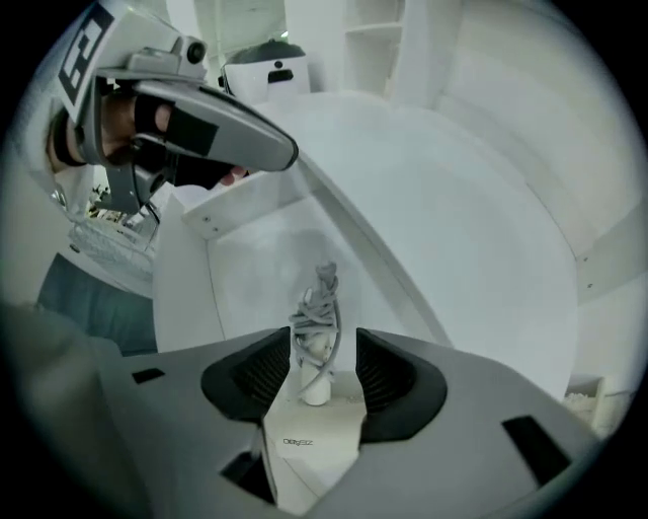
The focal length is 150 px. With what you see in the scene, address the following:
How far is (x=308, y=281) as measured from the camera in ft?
0.761

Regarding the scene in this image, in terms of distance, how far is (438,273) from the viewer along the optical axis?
100 mm

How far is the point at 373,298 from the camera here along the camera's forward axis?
0.221 metres

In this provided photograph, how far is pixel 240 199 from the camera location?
233 mm

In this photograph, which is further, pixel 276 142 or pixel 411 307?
pixel 411 307

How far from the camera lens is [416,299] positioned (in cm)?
9.9

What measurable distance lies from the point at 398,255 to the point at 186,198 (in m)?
0.509

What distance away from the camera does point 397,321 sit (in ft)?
0.671

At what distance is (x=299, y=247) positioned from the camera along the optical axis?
10.10 inches

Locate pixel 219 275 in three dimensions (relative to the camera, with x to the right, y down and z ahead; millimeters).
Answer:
(-182, 28, 233)

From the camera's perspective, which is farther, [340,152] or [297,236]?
[297,236]

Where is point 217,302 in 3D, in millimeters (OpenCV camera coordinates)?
(-175, 71, 214)

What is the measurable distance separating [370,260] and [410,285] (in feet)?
0.484

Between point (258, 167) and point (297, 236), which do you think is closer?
point (258, 167)

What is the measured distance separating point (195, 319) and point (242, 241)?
0.155 meters

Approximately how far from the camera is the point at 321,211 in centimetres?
29.0

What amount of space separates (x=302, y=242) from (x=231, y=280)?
136 mm

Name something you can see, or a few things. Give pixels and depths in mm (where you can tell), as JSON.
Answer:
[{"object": "white hair dryer", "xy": [305, 439]}, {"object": "open white drawer", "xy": [234, 269], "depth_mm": 238}]
